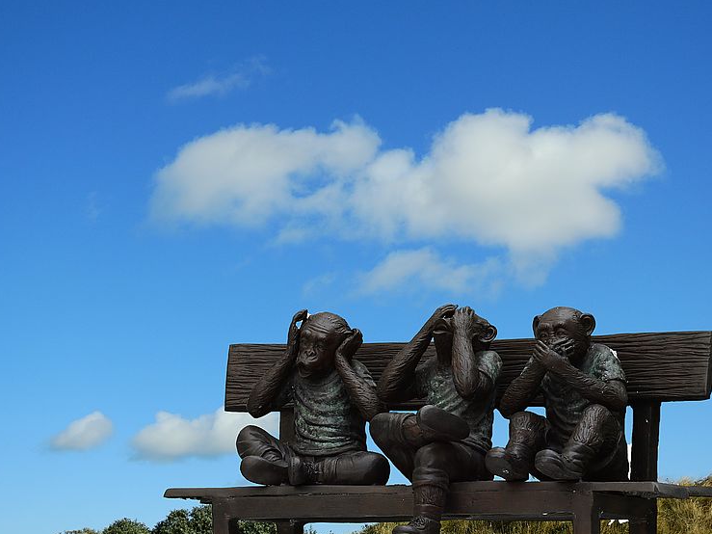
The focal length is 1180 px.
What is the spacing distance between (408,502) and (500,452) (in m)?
0.56

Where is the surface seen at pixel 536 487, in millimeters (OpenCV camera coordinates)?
(900, 1100, 5895)

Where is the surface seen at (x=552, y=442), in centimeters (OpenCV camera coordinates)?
(104, 93, 626)

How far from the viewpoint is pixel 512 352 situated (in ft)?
22.7

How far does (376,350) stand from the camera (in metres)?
7.22

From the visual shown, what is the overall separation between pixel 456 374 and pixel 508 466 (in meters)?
0.60

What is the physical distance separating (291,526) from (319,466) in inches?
33.6

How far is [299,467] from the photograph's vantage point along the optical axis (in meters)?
6.40

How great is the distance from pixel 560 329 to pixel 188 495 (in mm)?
2245

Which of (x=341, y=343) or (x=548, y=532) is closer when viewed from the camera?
(x=341, y=343)

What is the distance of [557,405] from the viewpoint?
6.27 metres

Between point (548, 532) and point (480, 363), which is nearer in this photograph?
point (480, 363)

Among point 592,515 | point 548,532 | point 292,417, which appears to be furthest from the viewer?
point 548,532

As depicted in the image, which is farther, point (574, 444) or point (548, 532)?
point (548, 532)

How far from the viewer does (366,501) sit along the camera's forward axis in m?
6.23

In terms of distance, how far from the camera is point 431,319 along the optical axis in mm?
6500

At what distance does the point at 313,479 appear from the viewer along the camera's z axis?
6.49 metres

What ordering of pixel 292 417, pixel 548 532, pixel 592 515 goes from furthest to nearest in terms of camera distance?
pixel 548 532, pixel 292 417, pixel 592 515

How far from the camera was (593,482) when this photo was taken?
19.0ft

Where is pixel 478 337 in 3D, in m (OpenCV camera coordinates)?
(0.67, 0.39, 6.52)

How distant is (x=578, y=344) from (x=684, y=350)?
2.31ft

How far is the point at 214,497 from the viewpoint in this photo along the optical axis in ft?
21.5

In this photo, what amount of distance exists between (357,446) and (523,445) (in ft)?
3.53
